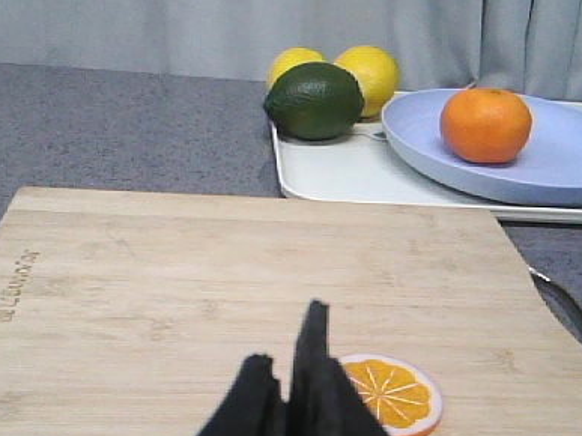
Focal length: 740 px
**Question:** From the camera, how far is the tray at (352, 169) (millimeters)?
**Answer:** Around 619 mm

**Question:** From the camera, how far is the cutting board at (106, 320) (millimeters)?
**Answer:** Around 378 mm

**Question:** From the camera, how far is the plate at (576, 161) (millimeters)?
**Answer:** Around 673 mm

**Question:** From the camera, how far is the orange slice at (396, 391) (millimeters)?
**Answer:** Around 344 mm

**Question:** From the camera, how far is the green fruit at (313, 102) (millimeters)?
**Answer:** Around 622 mm

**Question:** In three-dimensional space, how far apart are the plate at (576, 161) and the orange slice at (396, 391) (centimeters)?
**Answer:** Around 41.3 cm

